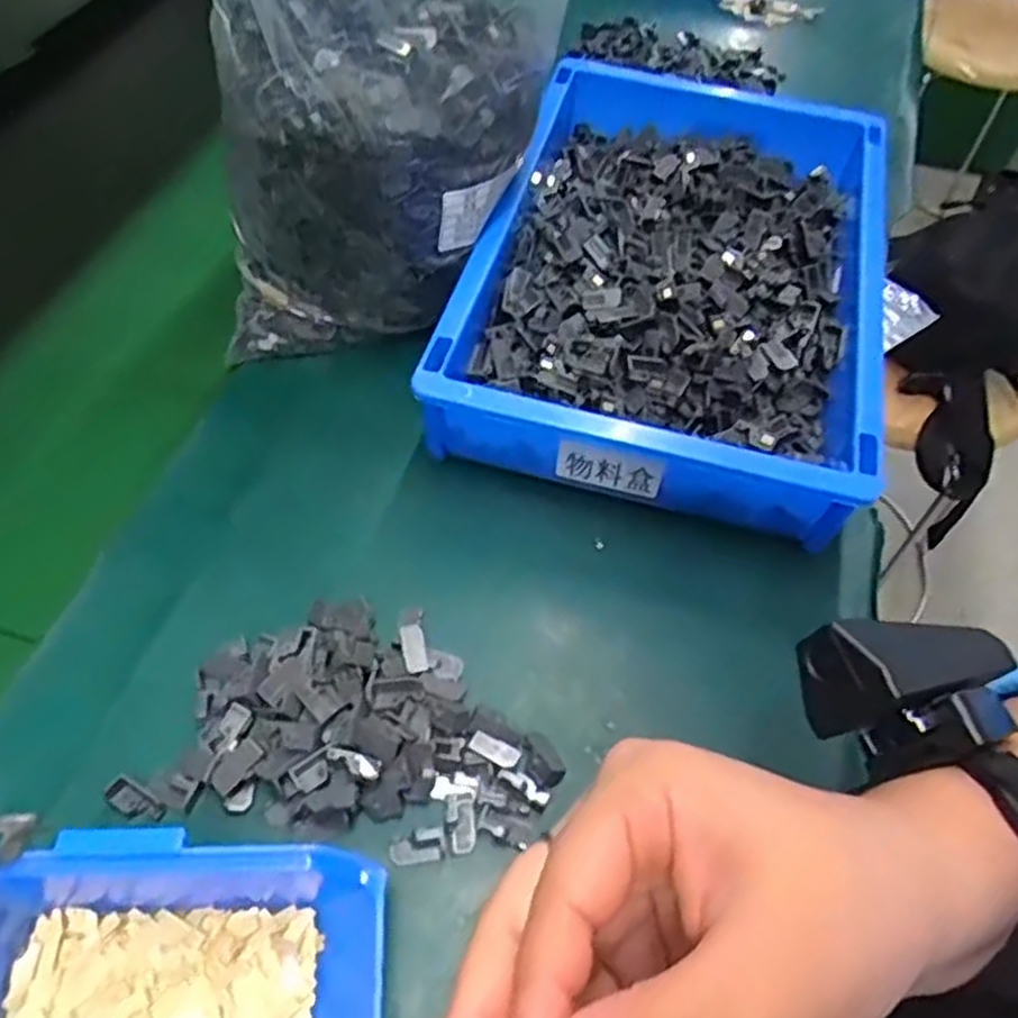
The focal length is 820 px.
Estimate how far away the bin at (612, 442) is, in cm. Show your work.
Edges: (649, 73), (649, 504)
Physical size ≈ 24.9 cm
Apparent size = 504 − 73 = 431 px
Depth = focal length × physical size / apparent size = 820 × 24.9 / 431 = 47.4 cm
